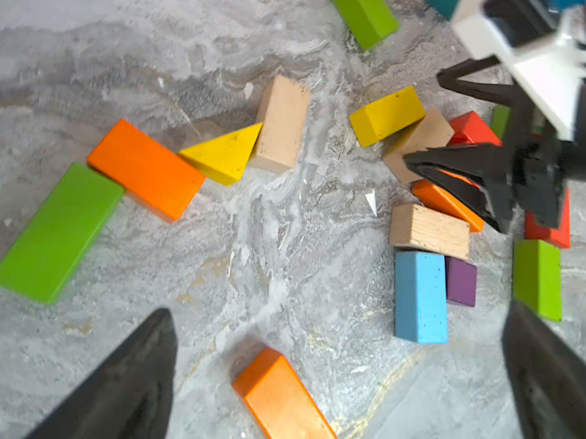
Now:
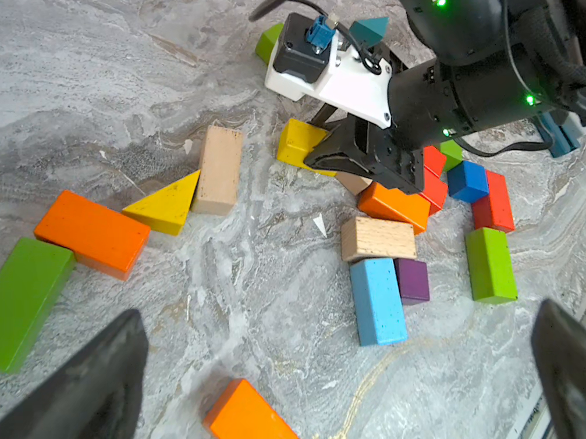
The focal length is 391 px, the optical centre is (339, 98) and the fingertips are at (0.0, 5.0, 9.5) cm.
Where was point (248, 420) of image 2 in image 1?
[278, 392]
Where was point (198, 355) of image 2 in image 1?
[235, 315]
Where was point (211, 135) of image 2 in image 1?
[278, 85]
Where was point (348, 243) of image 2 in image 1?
[399, 228]
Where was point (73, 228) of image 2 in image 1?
[127, 162]
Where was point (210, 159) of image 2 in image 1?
[274, 112]
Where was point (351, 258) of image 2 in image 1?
[401, 245]
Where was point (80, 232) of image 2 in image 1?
[134, 168]
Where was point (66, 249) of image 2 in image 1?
[118, 184]
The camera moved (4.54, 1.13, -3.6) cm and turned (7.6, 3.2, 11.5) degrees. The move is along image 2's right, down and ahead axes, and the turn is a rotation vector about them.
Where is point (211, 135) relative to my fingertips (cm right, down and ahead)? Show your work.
Same point in image 1: (278, 85)
Lens distortion: small
Corrected for the turn = (278, 85) rotated by (-7.6, -3.2, -11.5) degrees = (259, 152)
Shift in x = 259 - 211 = 48 px
Pixels from centre = 259 - 339 = -80 px
Depth = (focal length · move right - pixels from centre · move ahead) / shift = (391 · 4.54 - (-80) · (-3.6)) / 48 = (1775.14 - 288) / 48 = 1487.14 / 48 = 31.0 cm
Right of the camera ≈ -10.1 cm
Down from the camera ≈ 2.7 cm
Offset = (right, down, depth) - fingertips = (-10.1, 2.7, 31.0) - (0.0, 5.0, 9.5) = (-10.1, -2.3, 21.5) cm
Would the fingertips close on that exact spot? no
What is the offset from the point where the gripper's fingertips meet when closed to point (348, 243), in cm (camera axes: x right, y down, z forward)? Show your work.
Same point in image 1: (399, 228)
Lens distortion: small
Corrected for the turn = (399, 228) rotated by (-7.6, -3.2, -11.5) degrees = (411, 273)
Shift in x = 411 - 348 = 63 px
Pixels from centre = 411 - 339 = 72 px
Depth = (focal length · move right - pixels from centre · move ahead) / shift = (391 · 4.54 - 72 · (-3.6)) / 63 = (1775.14 - (-259.2)) / 63 = 2034.34 / 63 = 32.3 cm
Right of the camera ≈ 0.8 cm
Down from the camera ≈ 11.3 cm
Offset = (right, down, depth) - fingertips = (0.8, 11.3, 32.3) - (0.0, 5.0, 9.5) = (0.8, 6.3, 22.8) cm
Would the fingertips close on that exact spot? no
